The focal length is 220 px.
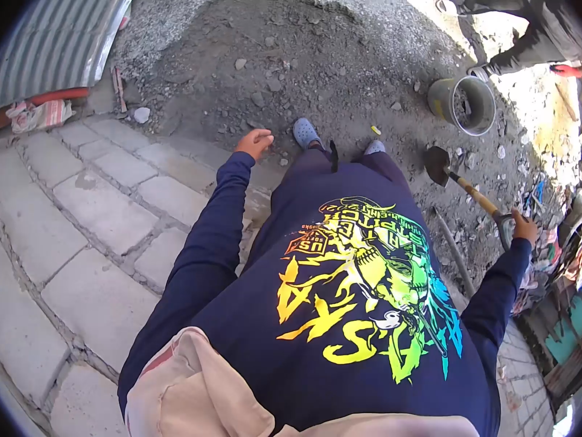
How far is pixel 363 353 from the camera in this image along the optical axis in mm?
125

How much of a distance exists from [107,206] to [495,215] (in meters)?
1.156

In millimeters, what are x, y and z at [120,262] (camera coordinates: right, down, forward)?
(-396, 99, 401)

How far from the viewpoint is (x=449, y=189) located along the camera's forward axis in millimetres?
1284

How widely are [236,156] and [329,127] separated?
0.886 metres

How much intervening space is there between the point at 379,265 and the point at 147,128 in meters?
1.228

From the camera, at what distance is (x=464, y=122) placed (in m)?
0.862

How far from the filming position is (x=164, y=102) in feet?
2.980

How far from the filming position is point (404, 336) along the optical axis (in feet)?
0.442

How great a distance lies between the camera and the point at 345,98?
3.670 feet

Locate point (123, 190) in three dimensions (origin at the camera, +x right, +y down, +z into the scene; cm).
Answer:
(-54.5, -9.5, 57.6)

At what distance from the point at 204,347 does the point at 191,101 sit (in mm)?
1294

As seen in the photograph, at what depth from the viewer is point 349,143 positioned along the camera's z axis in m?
1.241

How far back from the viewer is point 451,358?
0.132 meters

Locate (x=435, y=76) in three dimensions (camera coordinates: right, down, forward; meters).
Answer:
(0.793, -0.799, 0.862)

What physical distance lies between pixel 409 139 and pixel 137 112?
155.1 centimetres

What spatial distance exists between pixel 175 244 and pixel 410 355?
1.810 feet

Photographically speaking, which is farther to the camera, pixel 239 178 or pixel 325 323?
pixel 239 178

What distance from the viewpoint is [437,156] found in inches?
41.69
